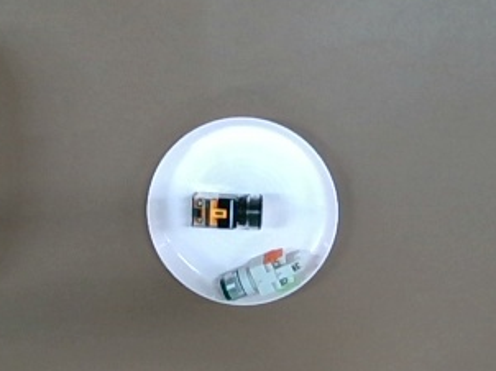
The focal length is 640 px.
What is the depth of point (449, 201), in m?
0.621
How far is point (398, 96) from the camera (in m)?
0.608
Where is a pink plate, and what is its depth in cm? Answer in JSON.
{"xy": [298, 168], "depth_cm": 61.4}
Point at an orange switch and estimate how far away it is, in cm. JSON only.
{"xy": [229, 210], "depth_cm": 59.7}
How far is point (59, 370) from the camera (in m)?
0.667
